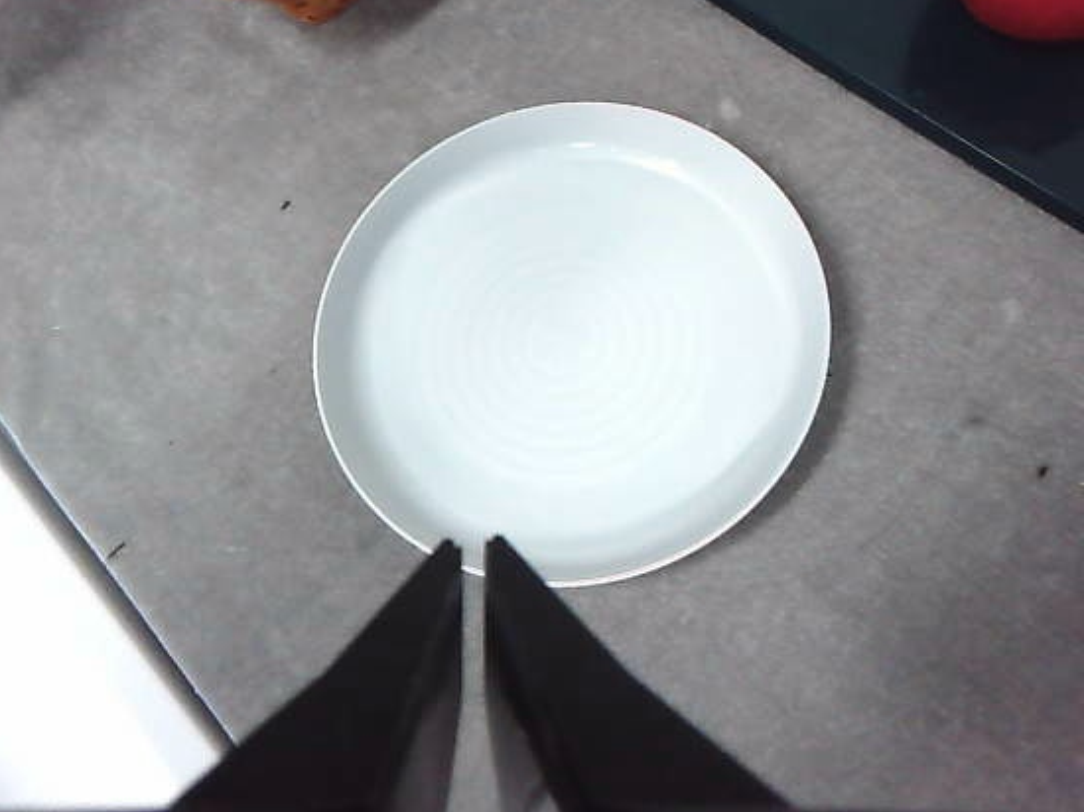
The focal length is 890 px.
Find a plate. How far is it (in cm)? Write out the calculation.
Pixel: (574, 326)
Edges: (321, 301), (823, 382)
Size in the image = sqrt((823 - 321)^2 + (382 - 301)^2) = 508 px
Physical size: about 18.3 cm
Depth = focal length * physical size / size in the image = 890 * 18.3 / 508 = 32.1 cm
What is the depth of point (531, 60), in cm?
38.1
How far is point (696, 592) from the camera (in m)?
0.29
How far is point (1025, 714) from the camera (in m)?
0.26
